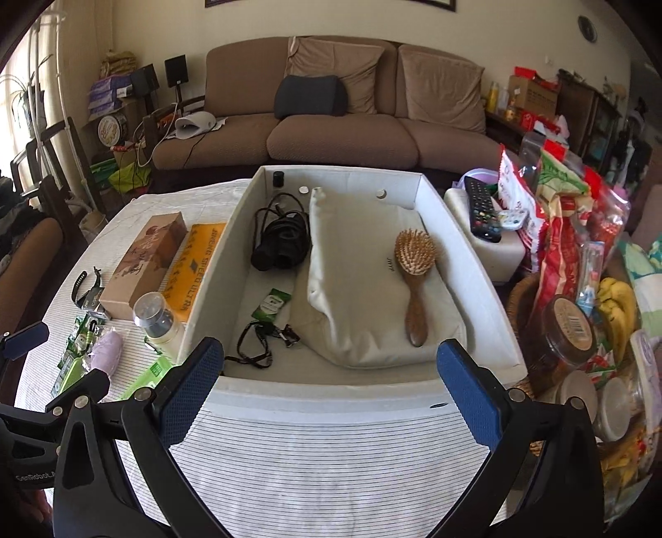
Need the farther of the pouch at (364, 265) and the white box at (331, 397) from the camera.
The pouch is the farther one.
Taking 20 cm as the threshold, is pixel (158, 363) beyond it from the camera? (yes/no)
Yes.
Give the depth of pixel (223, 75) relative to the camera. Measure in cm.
It's roughly 117.1 cm from the lens.
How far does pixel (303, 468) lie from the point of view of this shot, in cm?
20.4 cm.
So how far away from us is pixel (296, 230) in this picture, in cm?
It's roughly 36.9 cm from the lens.
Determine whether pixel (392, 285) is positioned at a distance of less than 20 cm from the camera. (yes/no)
No.
